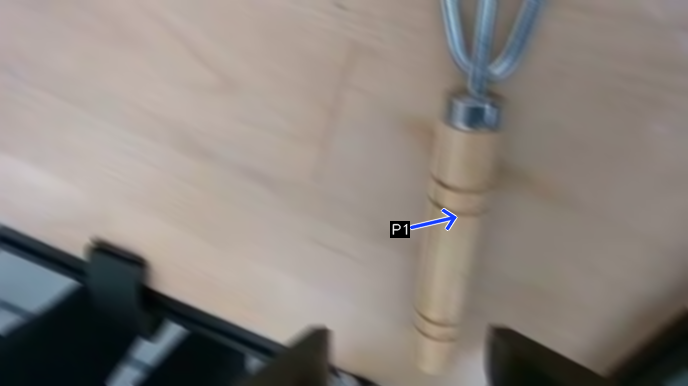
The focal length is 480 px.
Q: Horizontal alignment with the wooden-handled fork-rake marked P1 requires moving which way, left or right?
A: right
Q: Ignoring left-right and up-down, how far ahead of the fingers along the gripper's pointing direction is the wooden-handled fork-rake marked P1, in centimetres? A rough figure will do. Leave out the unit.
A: 3
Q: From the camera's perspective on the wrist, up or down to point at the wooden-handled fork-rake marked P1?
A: up
